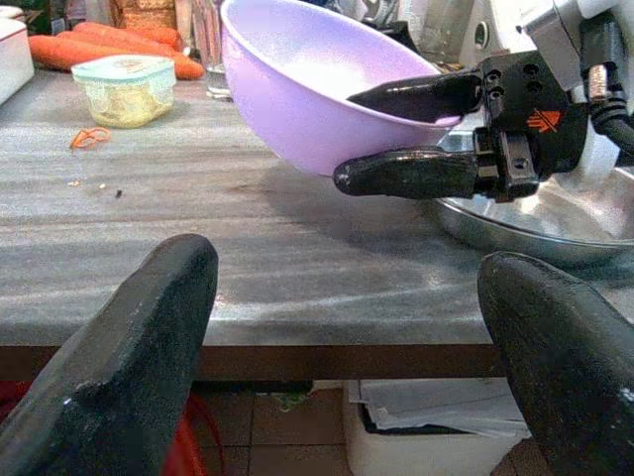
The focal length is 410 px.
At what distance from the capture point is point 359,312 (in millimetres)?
178

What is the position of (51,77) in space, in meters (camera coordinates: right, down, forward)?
(-0.311, -0.184, 0.463)

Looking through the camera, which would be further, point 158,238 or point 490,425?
point 490,425

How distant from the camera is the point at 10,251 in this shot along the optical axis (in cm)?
19.6

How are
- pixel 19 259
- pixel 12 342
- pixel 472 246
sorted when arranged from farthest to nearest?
pixel 472 246
pixel 19 259
pixel 12 342

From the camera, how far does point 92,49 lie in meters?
0.47

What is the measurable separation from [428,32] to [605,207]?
57.2 centimetres

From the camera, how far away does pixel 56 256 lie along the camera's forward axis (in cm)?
19.6

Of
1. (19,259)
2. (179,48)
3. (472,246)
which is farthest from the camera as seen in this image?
(179,48)

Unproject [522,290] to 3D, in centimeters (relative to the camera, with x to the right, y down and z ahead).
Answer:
(4.1, 1.1, 8.0)

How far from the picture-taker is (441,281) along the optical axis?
0.20 m

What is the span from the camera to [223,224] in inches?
9.03

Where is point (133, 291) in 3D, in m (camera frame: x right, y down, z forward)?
(-0.033, 0.010, 0.070)

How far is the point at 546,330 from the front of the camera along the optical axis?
2.79 inches

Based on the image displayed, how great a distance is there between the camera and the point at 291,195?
0.26m

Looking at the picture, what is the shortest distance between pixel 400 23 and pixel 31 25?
1.704 ft

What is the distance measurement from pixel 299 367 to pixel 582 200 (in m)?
0.21

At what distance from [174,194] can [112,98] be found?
0.14 metres

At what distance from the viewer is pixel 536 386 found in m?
0.07

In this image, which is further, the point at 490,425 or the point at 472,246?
the point at 490,425

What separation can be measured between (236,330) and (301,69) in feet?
0.59

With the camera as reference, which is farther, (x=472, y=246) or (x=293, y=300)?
(x=472, y=246)

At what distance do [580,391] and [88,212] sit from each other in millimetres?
244
